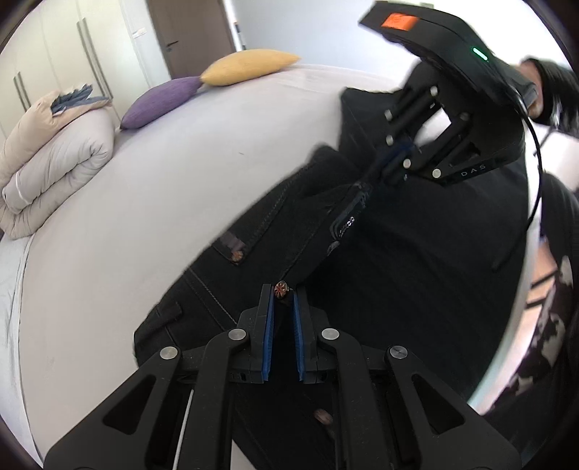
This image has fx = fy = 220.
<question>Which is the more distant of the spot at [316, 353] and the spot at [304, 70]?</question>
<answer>The spot at [304, 70] is further.</answer>
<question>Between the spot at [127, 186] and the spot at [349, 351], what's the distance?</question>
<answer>Around 57.5 centimeters.</answer>
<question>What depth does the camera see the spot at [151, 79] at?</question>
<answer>It's about 170.5 centimeters away.</answer>
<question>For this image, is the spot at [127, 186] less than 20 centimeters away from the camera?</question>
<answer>No</answer>
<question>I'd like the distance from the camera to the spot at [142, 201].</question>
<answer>It's roughly 38.3 centimeters from the lens.</answer>
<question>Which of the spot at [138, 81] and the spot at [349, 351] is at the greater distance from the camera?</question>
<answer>the spot at [138, 81]</answer>
